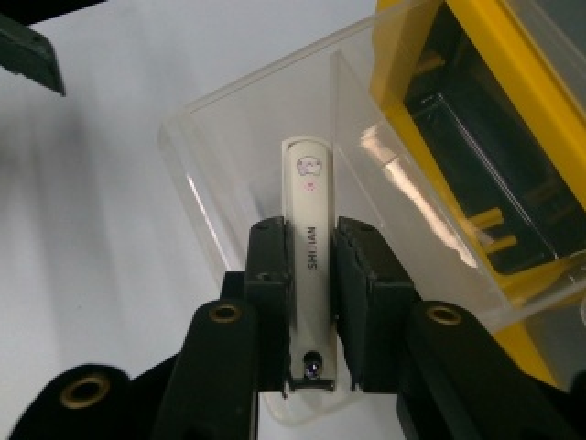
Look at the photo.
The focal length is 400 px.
Is the surface at 559,76 nearer the camera than the slim white nail clipper @ 308,187, or is it the reverse? Answer in a sentence.

Checking the surface at 559,76 against the slim white nail clipper @ 308,187, the one with less depth is the slim white nail clipper @ 308,187.

Camera-to-surface at 420,334 range? Answer in a sentence.

The surface at 420,334 lies at roughly 0.07 m from the camera.

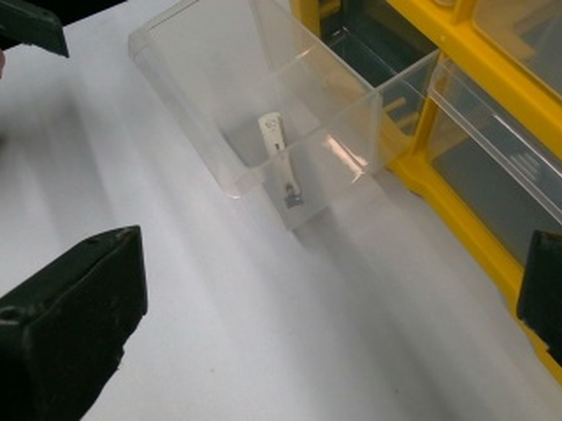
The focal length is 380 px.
Is the surface at 406,386 nearer the camera than the small pale metal strip @ 281,160, or is it the reverse? Answer in a sentence.

Checking the surface at 406,386 against the small pale metal strip @ 281,160, the one with less depth is the small pale metal strip @ 281,160.

Camera-to-surface at 445,293 range? Answer in a sentence.

The surface at 445,293 lies at roughly 0.23 m from the camera.

